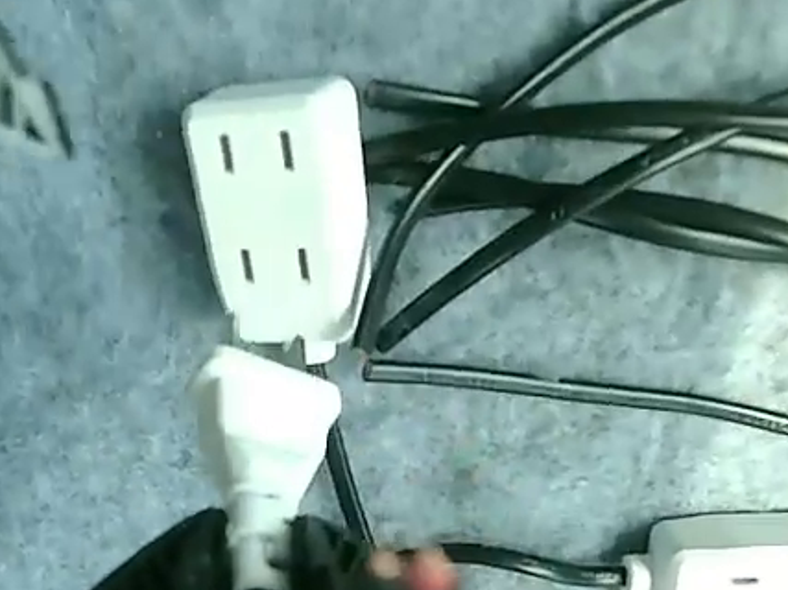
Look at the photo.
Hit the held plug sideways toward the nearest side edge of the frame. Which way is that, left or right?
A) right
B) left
B)

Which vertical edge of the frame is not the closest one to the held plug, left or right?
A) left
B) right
B)

